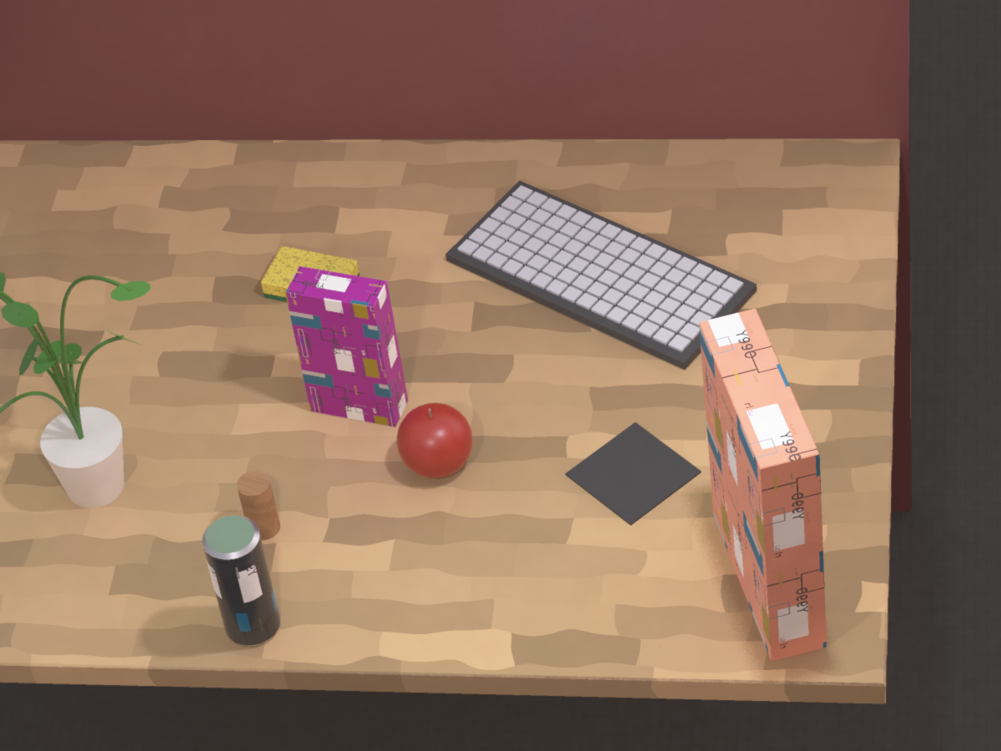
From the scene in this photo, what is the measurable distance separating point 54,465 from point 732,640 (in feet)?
2.222

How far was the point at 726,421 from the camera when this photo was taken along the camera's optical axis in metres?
2.716

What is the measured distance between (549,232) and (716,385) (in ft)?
1.682

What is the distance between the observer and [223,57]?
3.279 m

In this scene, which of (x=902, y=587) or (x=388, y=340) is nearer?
(x=388, y=340)

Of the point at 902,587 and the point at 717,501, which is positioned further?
the point at 902,587

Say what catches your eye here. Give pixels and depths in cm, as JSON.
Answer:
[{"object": "keyboard", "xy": [600, 273], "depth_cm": 314.3}, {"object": "box", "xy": [764, 484], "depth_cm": 262.3}]

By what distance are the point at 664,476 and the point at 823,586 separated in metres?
0.274

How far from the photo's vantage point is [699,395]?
3.036 meters

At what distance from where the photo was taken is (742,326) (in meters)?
2.724

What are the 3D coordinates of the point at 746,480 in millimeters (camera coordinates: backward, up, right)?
(-2687, -92, 216)

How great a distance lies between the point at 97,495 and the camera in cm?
299.6

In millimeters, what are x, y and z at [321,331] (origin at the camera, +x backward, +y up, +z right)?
(-2976, 42, -173)

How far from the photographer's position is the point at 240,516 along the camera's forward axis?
9.205 ft

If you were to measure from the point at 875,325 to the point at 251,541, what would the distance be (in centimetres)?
69.9

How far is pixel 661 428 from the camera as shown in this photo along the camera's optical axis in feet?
9.876

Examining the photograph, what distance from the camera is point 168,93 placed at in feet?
10.911
